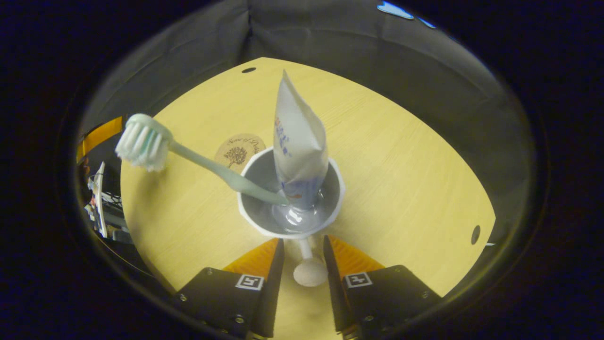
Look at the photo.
What distance separates pixel (244, 103) from the camera in inches? Answer in JSON.
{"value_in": 11.9}
So how far away from us is pixel (396, 129) in this picture in inches? Answer in JSON.
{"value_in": 9.4}
Distance of pixel (264, 90) from the lens in inches? Answer in JSON.
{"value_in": 12.6}
Which would the camera see as farther away: pixel (210, 238) or pixel (244, 266)? Answer in JSON.
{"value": "pixel (210, 238)"}
